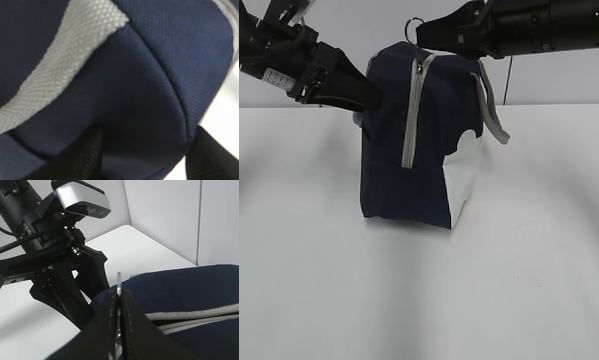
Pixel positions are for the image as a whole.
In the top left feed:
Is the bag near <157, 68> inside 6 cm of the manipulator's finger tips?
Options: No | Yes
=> Yes
